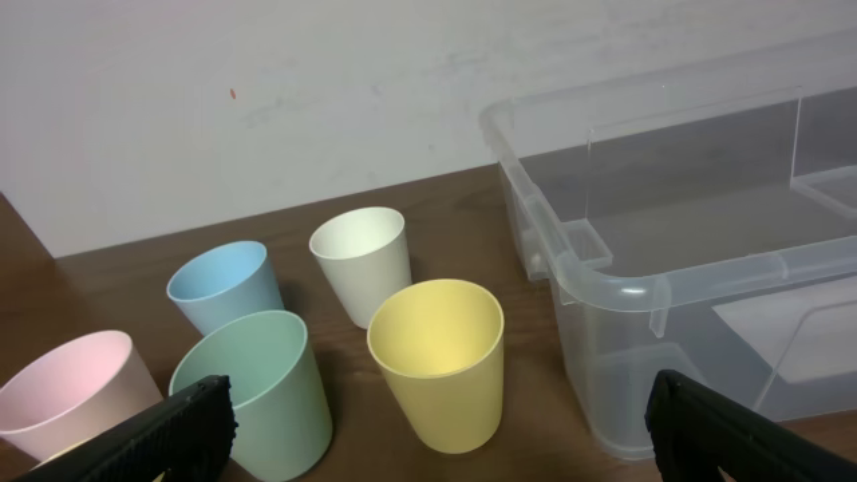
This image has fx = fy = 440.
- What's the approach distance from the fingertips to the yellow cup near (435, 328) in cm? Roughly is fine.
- approx. 16 cm
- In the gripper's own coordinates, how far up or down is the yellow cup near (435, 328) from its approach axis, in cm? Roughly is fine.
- 10 cm down
